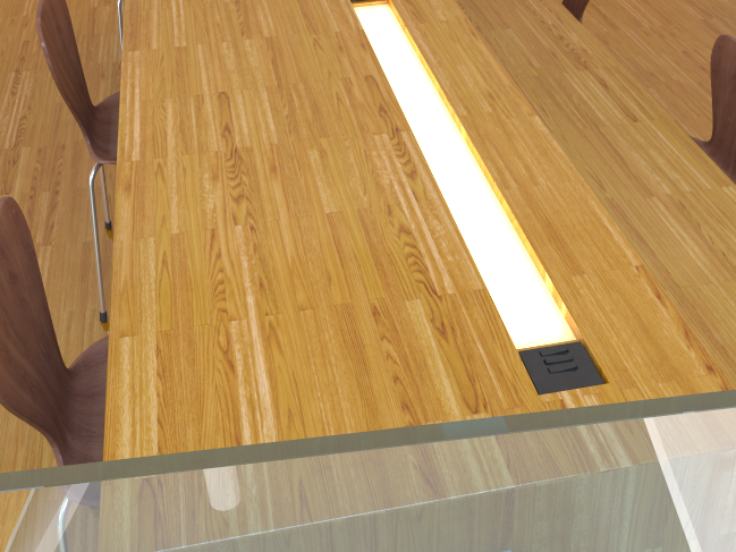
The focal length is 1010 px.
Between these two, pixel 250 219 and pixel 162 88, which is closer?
pixel 250 219

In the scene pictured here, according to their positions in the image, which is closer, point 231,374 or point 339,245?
point 231,374

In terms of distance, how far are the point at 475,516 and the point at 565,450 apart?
0.38 feet

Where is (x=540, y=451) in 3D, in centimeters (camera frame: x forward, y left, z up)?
(96, -17, -17)

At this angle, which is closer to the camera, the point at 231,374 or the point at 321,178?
the point at 231,374

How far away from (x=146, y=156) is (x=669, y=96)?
106 inches

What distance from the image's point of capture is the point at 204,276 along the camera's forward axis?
1.47 meters

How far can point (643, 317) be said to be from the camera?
1339 mm

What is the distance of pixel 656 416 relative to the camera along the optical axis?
954 millimetres

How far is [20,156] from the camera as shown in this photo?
121 inches

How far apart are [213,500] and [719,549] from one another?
0.55 metres

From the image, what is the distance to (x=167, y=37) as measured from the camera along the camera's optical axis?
2.21 meters

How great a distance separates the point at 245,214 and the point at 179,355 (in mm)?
344

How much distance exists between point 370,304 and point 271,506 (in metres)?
0.47

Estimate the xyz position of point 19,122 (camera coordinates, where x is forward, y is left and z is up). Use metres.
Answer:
(3.26, 1.11, 0.49)

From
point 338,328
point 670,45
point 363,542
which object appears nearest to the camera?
point 363,542

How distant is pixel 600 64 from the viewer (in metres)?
2.75

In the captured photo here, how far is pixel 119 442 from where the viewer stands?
1198mm

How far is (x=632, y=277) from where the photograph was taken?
1.42 meters

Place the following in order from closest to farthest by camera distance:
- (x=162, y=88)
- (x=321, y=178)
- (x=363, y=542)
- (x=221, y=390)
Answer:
(x=363, y=542) < (x=221, y=390) < (x=321, y=178) < (x=162, y=88)

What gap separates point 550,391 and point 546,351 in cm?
7

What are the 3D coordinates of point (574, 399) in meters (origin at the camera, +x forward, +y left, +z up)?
(1.22, -0.25, -0.15)

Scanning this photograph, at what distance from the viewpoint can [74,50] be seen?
7.63 feet
